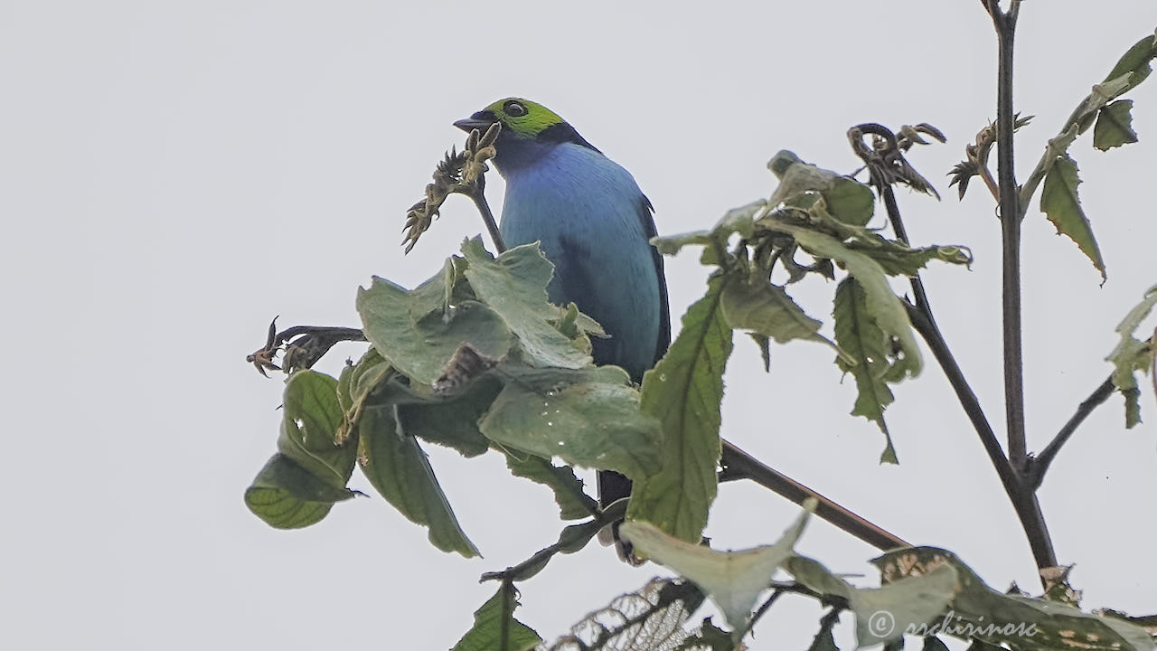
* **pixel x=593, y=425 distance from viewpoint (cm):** 51.2
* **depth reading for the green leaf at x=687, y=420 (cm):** 52.1
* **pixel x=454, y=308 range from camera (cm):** 55.2
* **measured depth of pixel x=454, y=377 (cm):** 53.2
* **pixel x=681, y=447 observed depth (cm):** 52.3
